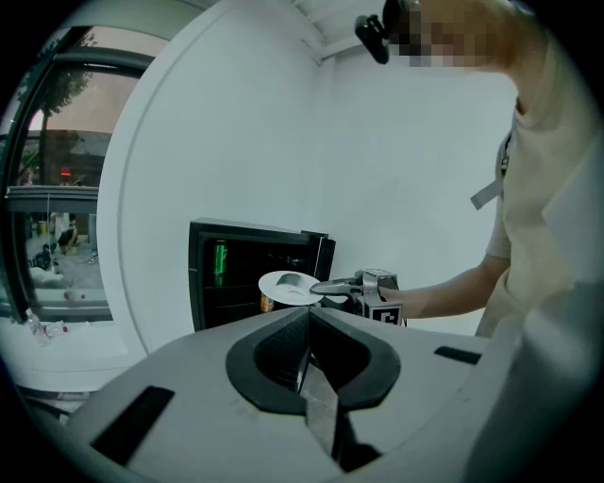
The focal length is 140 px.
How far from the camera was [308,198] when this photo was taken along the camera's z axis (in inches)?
35.74

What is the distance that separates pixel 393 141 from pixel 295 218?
2.361 ft

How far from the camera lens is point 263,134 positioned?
624mm

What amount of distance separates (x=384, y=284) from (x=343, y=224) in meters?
0.55

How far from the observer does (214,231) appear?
0.937 feet

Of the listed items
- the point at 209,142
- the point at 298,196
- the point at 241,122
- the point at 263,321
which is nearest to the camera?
the point at 263,321

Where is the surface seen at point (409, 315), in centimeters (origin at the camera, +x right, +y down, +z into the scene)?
(20.4, 14.5, 21.8)

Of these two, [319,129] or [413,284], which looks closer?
[413,284]

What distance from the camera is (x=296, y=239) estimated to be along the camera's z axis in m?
0.43

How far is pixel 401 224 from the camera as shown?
0.61 meters

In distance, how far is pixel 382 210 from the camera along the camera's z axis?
2.179 feet

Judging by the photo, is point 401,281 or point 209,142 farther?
point 401,281

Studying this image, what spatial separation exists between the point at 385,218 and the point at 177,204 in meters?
0.93

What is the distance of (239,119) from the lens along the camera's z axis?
520mm

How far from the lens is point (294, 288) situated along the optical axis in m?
0.31

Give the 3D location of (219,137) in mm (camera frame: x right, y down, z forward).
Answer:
(-364, -451, 487)

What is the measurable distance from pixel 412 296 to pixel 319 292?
0.19 metres

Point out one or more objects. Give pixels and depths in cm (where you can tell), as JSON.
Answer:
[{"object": "green can", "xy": [218, 257], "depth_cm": 40.8}, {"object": "fridge", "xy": [246, 268]}, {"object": "plate", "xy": [289, 287], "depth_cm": 30.7}]
